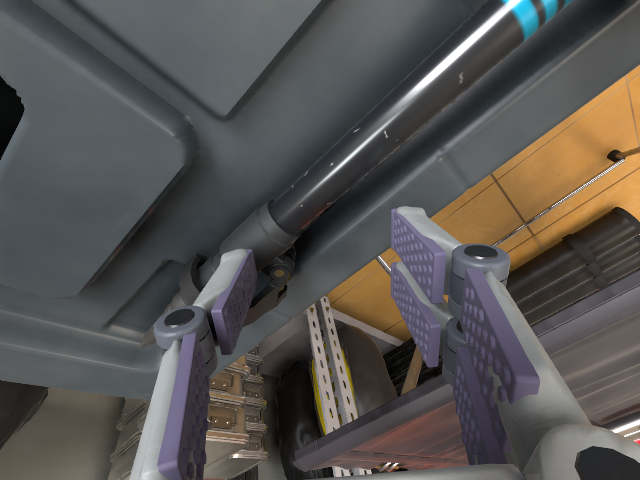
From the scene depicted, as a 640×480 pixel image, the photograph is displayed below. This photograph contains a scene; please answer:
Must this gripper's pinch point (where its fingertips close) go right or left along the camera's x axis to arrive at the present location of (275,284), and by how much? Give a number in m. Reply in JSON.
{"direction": "left", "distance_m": 0.022}

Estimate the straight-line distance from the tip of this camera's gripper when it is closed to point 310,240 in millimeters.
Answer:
48

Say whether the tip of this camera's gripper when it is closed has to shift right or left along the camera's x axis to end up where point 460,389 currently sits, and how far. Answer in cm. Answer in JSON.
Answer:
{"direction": "right", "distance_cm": 3.7}

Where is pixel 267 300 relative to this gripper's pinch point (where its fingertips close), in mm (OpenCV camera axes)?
(-26, 12, 13)

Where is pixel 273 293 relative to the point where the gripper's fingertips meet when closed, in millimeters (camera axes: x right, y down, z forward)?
(-23, 9, 14)

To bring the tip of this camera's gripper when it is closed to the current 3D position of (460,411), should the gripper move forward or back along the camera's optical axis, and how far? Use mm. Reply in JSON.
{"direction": "back", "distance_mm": 41}

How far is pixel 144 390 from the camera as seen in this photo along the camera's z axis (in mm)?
230

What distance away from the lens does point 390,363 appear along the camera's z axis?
3.567 ft

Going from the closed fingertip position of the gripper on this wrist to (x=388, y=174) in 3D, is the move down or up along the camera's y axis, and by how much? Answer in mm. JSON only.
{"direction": "up", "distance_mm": 48}

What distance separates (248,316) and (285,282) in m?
0.024

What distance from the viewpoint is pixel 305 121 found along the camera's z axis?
13.7cm

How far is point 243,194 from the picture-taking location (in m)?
0.155

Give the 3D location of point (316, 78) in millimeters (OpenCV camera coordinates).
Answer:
(-1, -65, 126)

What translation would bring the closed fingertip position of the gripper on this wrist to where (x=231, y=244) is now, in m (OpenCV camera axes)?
(-0.045, -0.013, 0.024)

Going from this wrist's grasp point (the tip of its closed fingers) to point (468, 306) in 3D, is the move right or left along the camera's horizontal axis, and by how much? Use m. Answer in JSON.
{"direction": "right", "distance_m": 0.034}

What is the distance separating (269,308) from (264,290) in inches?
0.42

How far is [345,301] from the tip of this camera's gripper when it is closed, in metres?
0.880

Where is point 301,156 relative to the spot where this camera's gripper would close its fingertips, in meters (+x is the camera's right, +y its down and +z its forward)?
(-0.011, -0.055, 0.018)

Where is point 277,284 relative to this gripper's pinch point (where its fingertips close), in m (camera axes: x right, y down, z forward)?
(-0.022, 0.005, 0.015)

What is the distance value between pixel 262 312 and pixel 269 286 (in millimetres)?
12
